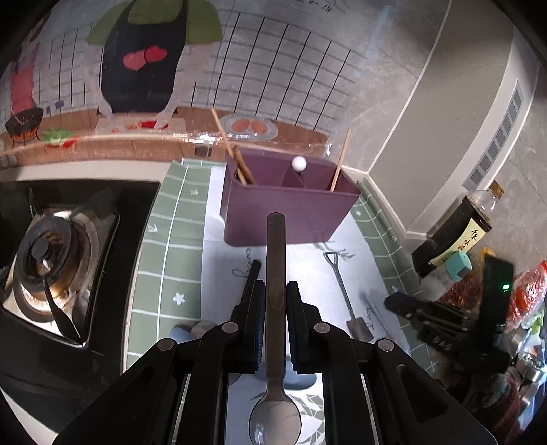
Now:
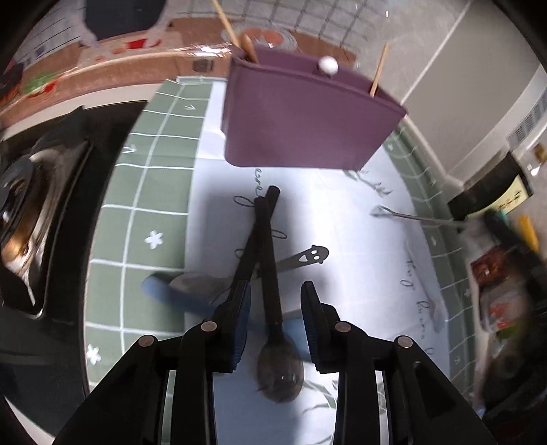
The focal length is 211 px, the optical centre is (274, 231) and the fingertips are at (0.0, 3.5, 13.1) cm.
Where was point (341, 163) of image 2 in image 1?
[312, 238]
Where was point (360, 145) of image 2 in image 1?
[325, 225]
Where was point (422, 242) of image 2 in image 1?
[382, 291]
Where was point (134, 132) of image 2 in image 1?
[154, 213]
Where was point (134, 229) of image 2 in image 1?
[163, 290]
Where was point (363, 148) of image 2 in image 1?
[328, 226]
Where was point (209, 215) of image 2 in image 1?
[215, 281]
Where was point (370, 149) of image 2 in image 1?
[334, 225]
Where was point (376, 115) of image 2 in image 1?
[336, 203]
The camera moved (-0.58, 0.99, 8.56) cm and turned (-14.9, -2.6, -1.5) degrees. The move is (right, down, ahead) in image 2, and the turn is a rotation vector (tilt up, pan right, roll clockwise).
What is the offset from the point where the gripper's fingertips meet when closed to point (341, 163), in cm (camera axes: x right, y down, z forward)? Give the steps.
In image 1: (312, 238)
Lens distortion: too large to triangulate
Estimated depth ≈ 23.2 cm
Right of the camera ≈ 8.0 cm
Down from the camera ≈ -8.1 cm
Offset = (right, down, depth) − fingertips = (8.0, -8.1, 23.2) − (0.0, 3.5, 13.1) = (8.0, -11.6, 10.1) cm
If I closed now, would that point be between the fingertips? no
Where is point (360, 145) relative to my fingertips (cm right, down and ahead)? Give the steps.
In image 1: (325, 225)
Lens distortion: too large to triangulate
Estimated depth ≈ 20.9 cm
Right of the camera ≈ 9.8 cm
Down from the camera ≈ -9.7 cm
Offset = (right, down, depth) − fingertips = (9.8, -9.7, 20.9) − (0.0, 3.5, 13.1) = (9.8, -13.2, 7.8) cm
If I closed now, would that point be between the fingertips? no
